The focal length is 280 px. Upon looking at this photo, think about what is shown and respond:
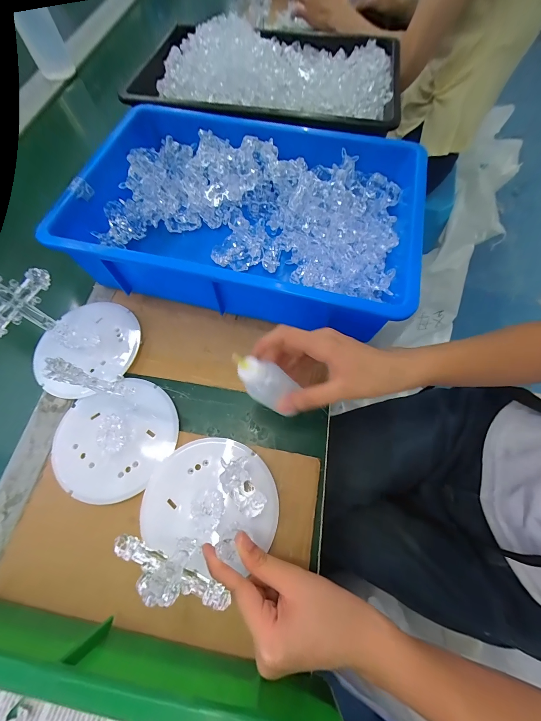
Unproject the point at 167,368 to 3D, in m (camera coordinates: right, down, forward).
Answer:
(-0.126, 0.009, 0.341)

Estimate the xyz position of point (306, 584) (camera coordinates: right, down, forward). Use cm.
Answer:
(2.7, 17.0, 21.2)

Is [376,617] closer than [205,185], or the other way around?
[376,617]

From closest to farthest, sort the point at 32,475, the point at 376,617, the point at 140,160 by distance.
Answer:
the point at 376,617, the point at 32,475, the point at 140,160

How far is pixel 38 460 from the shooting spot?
0.300m

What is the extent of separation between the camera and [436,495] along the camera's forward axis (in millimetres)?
391

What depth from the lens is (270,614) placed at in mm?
194

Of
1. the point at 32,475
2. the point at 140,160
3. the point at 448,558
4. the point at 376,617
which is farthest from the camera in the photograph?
the point at 140,160

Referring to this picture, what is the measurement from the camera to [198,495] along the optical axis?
0.268 metres

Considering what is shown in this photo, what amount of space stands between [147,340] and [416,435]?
380 mm

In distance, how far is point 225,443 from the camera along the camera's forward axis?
0.971 ft

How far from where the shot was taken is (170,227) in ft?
1.362

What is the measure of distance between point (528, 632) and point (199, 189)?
669mm

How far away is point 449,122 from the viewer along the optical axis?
27.58 inches

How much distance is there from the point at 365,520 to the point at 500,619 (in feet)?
0.547

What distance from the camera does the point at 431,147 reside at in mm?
787

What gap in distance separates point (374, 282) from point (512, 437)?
0.272 metres

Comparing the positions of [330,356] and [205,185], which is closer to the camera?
[330,356]

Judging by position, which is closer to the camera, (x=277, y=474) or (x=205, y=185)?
(x=277, y=474)

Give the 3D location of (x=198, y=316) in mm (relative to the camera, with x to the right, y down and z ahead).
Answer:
(-93, -58, 364)

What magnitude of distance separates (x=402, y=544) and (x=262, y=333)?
1.102 ft

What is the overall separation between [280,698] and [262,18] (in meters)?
0.996

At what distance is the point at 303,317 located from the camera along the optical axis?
0.323 m
